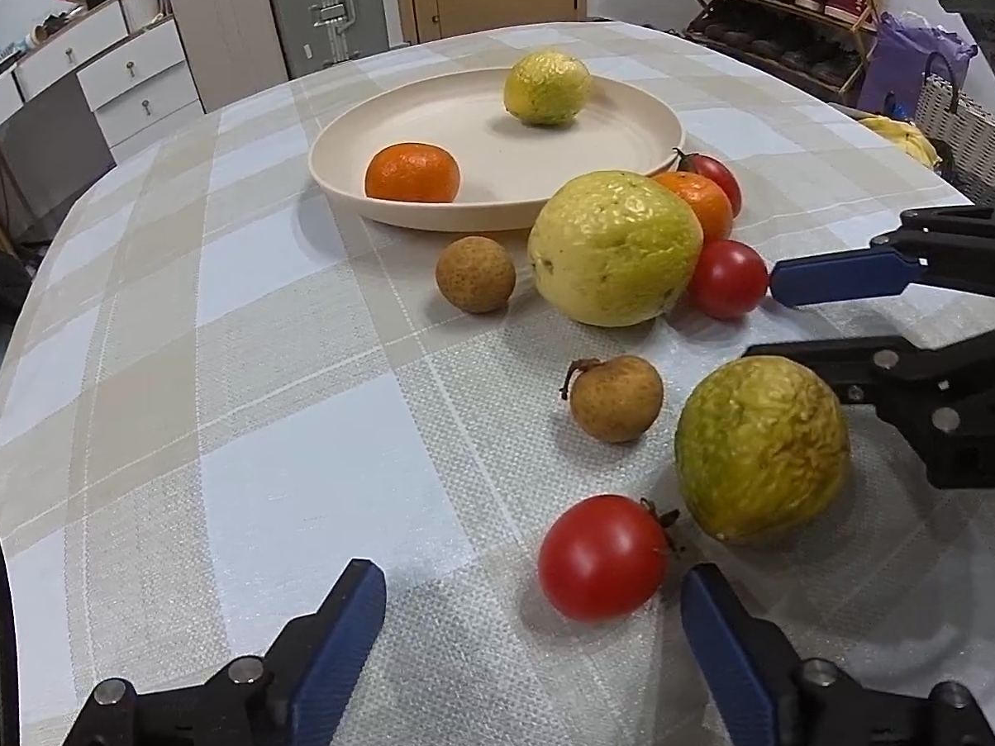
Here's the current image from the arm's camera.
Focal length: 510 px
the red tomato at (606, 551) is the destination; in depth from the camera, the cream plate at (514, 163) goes closer
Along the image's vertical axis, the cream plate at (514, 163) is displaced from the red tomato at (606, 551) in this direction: up.
